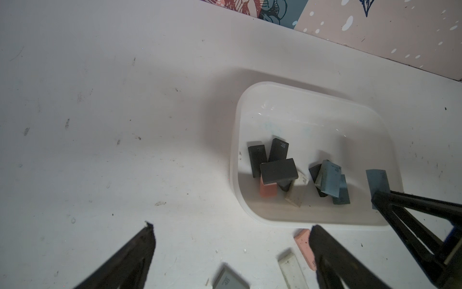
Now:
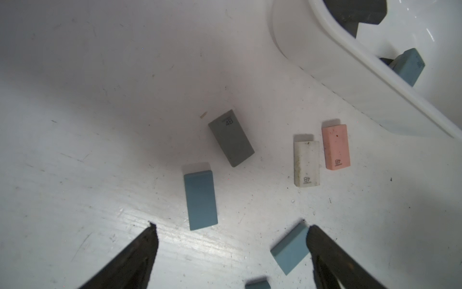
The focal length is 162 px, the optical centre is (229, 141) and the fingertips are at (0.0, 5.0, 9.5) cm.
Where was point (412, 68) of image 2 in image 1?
[333, 176]
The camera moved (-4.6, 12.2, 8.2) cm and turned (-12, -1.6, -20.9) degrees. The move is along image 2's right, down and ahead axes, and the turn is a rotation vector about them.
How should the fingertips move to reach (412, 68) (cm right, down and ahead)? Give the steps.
In image 1: (333, 176)
Lens distortion: small, but non-square pixels can throw off triangulation
Depth by eye ≈ 16.8 cm
Right of the camera ≈ 18.9 cm
Down from the camera ≈ -7.0 cm
Offset = (right, down, depth) - fingertips = (18.9, -7.0, 16.8) - (0.0, 5.0, 9.5) = (18.9, -12.0, 7.3) cm
Would closing now pinch that exact spot? no
